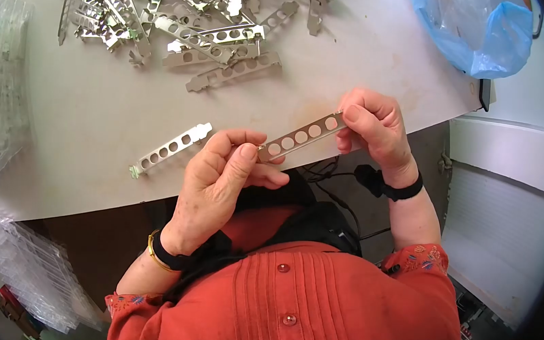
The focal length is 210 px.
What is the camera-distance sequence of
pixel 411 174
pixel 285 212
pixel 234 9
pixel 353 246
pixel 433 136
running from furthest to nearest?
pixel 433 136 → pixel 285 212 → pixel 353 246 → pixel 411 174 → pixel 234 9

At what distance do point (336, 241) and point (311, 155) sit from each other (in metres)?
0.154

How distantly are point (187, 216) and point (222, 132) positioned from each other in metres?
0.094

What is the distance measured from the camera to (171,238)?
0.203 m

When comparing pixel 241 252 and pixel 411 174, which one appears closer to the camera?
pixel 411 174

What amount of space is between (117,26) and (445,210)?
6.966 feet

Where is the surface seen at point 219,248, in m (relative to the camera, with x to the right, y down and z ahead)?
(-0.071, 0.111, 0.274)

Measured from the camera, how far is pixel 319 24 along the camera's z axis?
0.229 metres

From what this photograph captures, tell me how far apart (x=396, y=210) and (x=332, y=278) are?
0.165 m

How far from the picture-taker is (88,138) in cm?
21.2

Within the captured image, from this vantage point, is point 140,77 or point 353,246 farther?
point 353,246

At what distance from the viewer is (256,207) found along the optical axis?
1.279 ft

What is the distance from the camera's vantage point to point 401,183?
0.808 feet

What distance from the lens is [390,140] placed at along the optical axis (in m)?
0.193

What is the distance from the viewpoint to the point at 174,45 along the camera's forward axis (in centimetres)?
20.0

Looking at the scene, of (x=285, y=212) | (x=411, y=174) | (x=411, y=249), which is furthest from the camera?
(x=285, y=212)

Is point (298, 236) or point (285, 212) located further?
point (285, 212)

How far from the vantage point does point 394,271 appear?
10.23 inches

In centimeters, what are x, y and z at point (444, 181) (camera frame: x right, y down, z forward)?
(137.5, 13.4, 123.6)

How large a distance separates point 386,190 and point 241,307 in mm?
251

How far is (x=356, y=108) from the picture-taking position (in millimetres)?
188

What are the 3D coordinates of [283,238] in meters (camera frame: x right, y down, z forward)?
(0.019, 0.110, 0.325)

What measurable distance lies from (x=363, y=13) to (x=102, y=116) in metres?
0.421
